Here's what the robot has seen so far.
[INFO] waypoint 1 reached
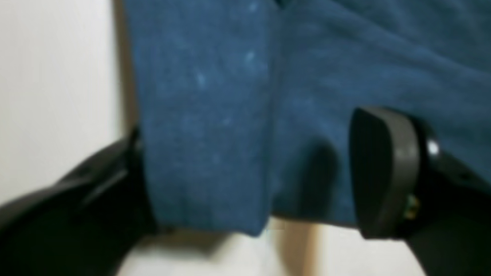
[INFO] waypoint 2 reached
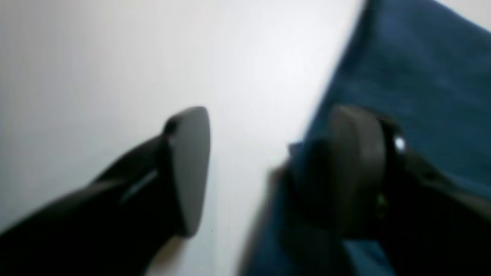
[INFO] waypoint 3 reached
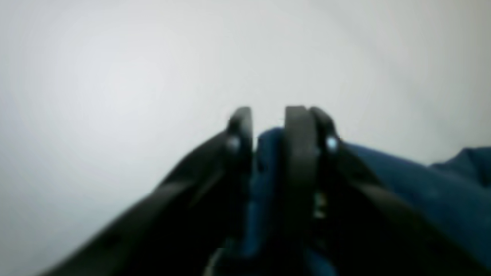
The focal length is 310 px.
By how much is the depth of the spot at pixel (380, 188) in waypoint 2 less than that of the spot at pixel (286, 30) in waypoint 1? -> 39 mm
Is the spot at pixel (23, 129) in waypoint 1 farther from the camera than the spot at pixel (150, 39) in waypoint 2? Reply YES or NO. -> NO
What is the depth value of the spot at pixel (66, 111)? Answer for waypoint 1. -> 119 mm
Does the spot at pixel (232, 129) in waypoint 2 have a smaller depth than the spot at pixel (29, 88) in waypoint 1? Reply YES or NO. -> NO
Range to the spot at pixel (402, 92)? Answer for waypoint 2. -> 153 mm
